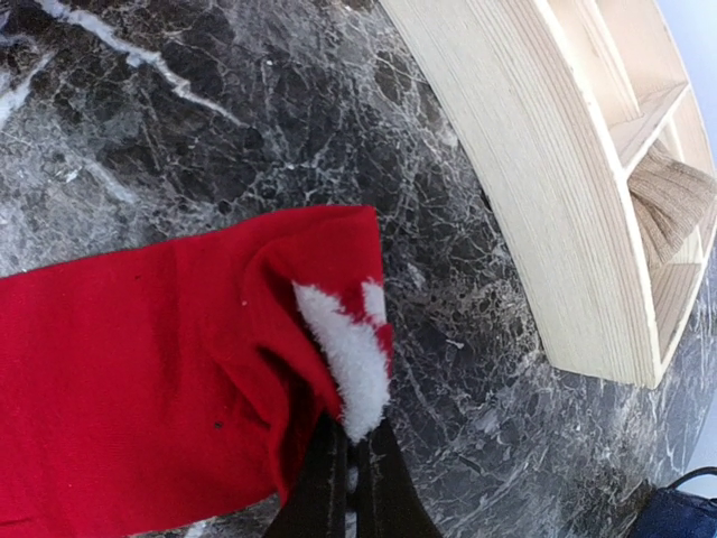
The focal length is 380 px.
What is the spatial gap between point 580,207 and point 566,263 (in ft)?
0.078

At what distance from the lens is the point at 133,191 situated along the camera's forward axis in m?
0.086

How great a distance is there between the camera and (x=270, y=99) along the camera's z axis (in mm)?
101

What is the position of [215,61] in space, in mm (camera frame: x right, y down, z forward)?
(-38, -59, 94)

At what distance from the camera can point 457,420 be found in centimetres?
13.1

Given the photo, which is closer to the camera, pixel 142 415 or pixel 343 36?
pixel 142 415

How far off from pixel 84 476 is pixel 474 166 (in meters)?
0.157

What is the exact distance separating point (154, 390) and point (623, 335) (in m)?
0.147

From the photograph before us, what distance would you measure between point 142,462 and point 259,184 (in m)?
0.081

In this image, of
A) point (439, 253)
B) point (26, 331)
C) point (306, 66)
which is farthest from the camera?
point (439, 253)

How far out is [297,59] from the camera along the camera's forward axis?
10.4cm

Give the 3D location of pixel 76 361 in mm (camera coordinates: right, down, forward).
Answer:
(-66, 22, 76)

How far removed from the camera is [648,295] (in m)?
0.096

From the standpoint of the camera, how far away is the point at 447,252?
0.127 meters

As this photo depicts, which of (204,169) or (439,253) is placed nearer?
(204,169)

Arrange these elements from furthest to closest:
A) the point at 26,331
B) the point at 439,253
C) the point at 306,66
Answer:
the point at 439,253 > the point at 306,66 > the point at 26,331

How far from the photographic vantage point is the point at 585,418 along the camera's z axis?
0.562 ft

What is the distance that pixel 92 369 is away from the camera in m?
0.077

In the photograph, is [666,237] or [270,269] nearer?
[270,269]

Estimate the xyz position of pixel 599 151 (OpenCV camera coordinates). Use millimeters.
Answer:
(69, -32, 86)

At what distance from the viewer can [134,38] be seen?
0.275ft

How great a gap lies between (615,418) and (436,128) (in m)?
0.209

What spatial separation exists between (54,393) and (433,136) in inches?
5.42
